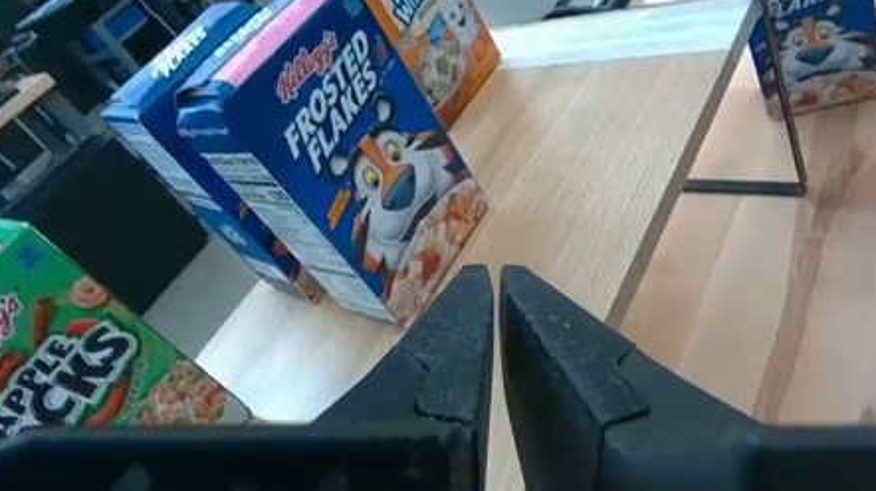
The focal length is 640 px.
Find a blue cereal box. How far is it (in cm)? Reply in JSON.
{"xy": [308, 121], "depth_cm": 22.0}
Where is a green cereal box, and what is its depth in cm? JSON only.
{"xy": [0, 351], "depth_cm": 19.9}
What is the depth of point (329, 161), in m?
0.23
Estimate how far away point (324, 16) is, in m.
0.22
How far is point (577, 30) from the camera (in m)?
0.37
